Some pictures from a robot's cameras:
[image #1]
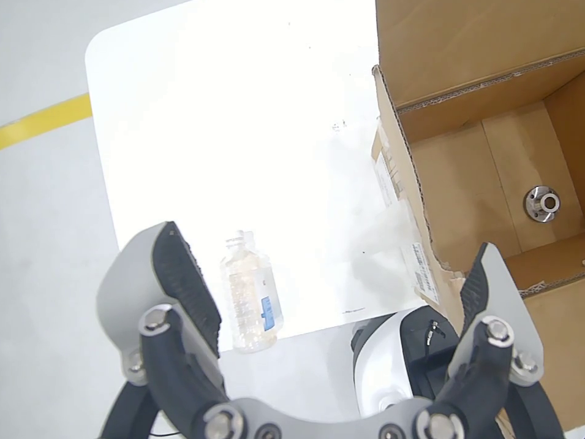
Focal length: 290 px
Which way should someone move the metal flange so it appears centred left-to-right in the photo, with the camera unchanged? left
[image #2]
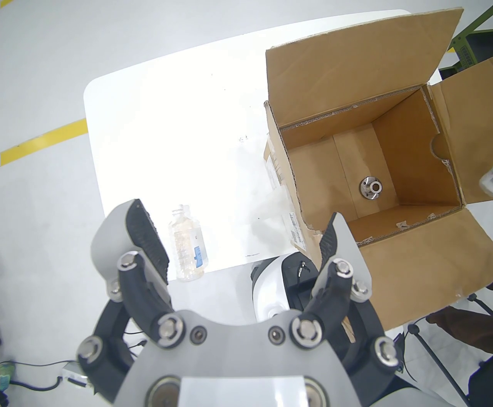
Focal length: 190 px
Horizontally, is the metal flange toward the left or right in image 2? right
